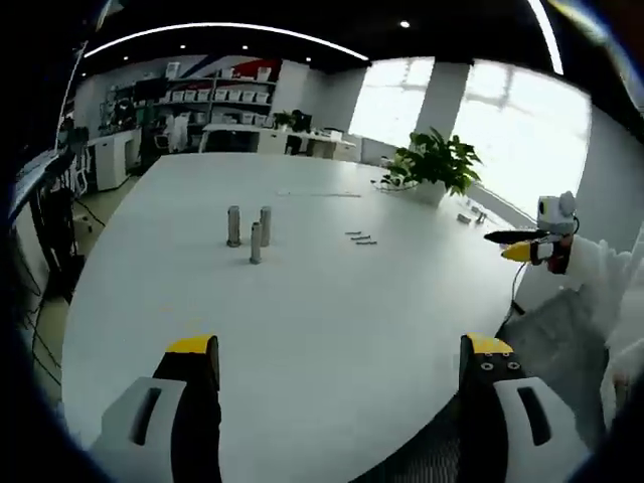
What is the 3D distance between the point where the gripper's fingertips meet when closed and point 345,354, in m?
0.14

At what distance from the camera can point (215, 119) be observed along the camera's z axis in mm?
3857

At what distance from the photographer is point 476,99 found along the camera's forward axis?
1.83 metres

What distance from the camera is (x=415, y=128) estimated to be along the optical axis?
112.86 inches

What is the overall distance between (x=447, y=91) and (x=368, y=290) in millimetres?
3334

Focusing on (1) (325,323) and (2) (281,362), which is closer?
(2) (281,362)

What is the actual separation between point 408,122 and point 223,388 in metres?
3.96

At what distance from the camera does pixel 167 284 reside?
0.26m

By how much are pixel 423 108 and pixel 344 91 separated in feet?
9.86

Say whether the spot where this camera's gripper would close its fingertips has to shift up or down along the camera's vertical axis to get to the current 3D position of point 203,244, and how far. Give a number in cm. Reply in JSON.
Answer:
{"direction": "up", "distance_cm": 6.1}

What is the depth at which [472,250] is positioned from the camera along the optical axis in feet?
2.03

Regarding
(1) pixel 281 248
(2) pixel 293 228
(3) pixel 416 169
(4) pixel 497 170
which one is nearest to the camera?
(1) pixel 281 248

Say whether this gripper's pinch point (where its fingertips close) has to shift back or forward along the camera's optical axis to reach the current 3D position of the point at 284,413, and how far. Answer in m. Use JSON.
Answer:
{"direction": "forward", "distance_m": 0.038}

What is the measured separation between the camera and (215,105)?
12.166 feet

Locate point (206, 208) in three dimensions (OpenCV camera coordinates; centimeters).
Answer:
(-37.4, -10.6, 53.3)

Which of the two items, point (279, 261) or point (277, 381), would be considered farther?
point (279, 261)

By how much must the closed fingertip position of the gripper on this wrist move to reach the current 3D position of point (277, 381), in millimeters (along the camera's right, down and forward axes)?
(-65, 85, 69)

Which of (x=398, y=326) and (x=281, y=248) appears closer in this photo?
(x=398, y=326)

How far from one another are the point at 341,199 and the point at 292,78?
5.43m

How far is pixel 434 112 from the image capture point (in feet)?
8.09

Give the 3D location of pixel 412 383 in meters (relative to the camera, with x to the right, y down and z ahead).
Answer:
(0.091, 0.164, 0.201)

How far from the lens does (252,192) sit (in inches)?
28.49

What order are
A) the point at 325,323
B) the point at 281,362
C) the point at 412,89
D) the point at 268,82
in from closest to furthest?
the point at 281,362
the point at 325,323
the point at 412,89
the point at 268,82

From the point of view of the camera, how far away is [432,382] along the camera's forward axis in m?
0.20

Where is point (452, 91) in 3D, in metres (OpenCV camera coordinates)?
(1.666, -2.198, 2.090)

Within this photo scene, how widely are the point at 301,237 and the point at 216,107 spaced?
5430mm

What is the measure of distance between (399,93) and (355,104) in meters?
1.48
